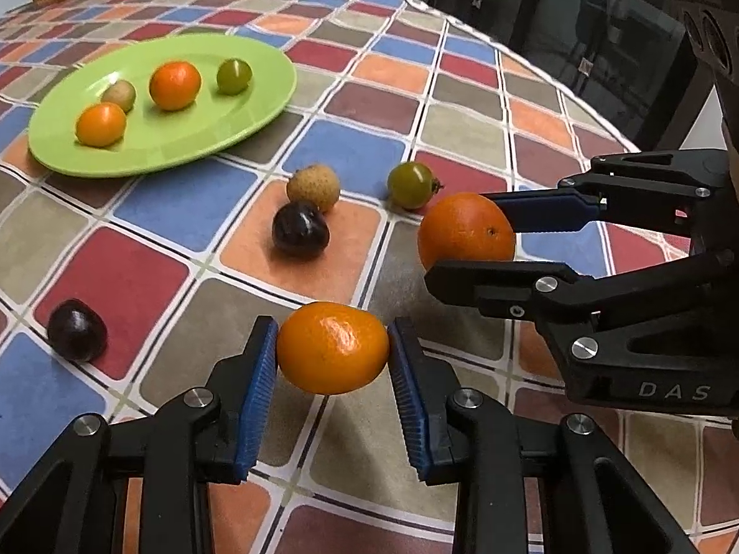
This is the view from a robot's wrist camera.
In a depth visualization where nearer surfaces are drawn brighter, which would appear darker, the dark plum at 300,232 or the tangerine at 331,347?
Options: the dark plum | the tangerine
the dark plum
If both were identical tools, which would look smaller to this wrist camera, the dark plum or the tangerine at 331,347?
Options: the tangerine | the dark plum
the dark plum
